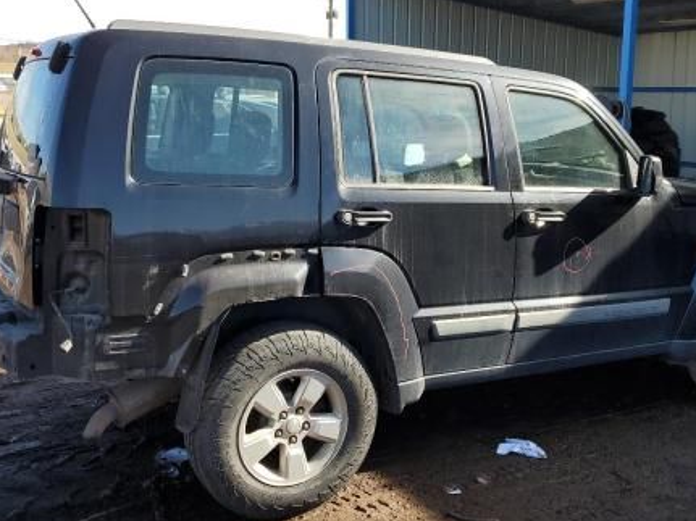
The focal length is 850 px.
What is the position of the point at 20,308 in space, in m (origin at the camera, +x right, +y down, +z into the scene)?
(-1.34, 0.20, 3.53)

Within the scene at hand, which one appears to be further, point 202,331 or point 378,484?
point 378,484

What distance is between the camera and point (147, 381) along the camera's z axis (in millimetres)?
3567

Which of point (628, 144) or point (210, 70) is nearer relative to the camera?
point (210, 70)

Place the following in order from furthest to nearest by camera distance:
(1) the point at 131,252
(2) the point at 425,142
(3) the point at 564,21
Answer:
(3) the point at 564,21
(2) the point at 425,142
(1) the point at 131,252

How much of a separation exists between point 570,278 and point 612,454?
3.14 ft

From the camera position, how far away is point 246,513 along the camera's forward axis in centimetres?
357

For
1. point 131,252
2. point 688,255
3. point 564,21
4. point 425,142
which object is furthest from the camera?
point 564,21

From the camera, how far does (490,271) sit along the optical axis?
4091 millimetres

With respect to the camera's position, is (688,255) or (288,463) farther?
(688,255)

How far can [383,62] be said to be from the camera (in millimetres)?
3888

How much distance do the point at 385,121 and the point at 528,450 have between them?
1.88 meters

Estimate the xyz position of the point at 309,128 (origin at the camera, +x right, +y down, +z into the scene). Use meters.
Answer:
(-0.16, -0.56, 3.63)

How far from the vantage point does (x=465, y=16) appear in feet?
50.3

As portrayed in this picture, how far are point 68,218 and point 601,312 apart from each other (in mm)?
2721

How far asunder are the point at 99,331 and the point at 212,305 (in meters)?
0.43

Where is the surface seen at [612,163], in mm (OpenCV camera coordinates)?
(1429, -523, 4550)

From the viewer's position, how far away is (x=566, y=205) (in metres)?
4.29

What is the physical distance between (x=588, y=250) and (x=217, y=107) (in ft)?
6.84

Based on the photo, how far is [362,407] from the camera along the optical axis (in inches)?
148

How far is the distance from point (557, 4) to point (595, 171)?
488 inches

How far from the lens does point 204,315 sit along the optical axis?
3.35m

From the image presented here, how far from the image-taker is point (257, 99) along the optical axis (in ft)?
11.7
